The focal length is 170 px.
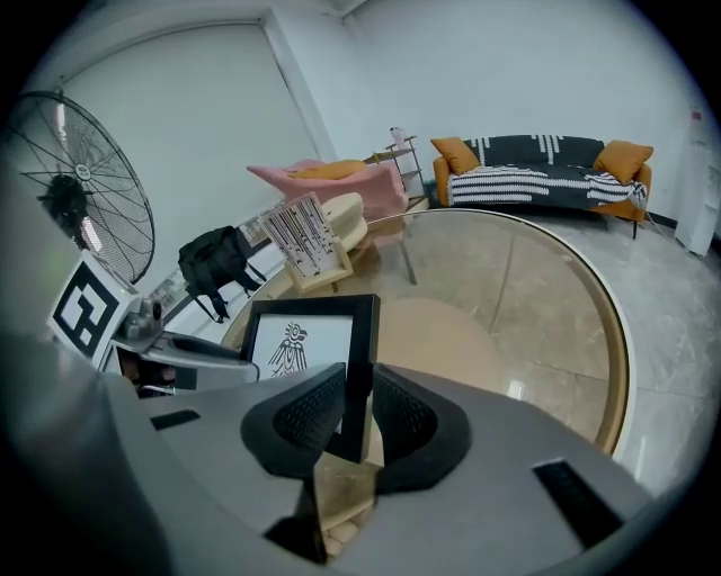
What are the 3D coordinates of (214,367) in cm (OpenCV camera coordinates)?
(-11.3, 6.3, 9.9)

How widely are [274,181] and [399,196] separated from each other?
599 mm

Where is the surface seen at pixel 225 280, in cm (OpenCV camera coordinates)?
(-77.5, -2.7, 82.6)

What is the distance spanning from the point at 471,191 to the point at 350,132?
3.738 ft

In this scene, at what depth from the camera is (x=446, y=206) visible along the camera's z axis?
1297 millimetres

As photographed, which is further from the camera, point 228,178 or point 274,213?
point 228,178

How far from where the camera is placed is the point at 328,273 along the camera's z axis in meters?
0.291

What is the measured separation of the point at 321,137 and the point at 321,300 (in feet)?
5.230

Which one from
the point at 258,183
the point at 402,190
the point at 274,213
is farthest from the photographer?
the point at 258,183

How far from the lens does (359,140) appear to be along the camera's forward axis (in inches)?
50.57

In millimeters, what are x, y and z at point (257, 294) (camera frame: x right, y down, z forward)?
(-249, 21, 371)

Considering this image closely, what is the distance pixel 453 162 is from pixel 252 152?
1.508 metres

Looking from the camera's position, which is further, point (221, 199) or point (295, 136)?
point (295, 136)

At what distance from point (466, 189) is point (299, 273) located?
1.419 metres

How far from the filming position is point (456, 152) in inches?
41.91

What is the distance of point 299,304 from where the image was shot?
13.6 centimetres

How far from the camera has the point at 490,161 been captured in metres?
1.174

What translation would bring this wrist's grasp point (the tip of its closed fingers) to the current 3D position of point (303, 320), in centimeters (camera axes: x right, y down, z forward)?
(-3.9, -2.5, 2.5)

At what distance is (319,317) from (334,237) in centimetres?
17.0

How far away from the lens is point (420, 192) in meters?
1.751

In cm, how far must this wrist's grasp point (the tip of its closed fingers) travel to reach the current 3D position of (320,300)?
5.3

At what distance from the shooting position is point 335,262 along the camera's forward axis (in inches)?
11.72

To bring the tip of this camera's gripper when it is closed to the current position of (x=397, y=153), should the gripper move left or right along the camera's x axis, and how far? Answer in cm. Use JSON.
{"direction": "right", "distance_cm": 30.7}

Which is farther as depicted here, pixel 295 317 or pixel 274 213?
pixel 274 213

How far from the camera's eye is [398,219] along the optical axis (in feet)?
1.440

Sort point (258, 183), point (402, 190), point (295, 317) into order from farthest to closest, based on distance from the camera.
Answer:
point (258, 183)
point (402, 190)
point (295, 317)
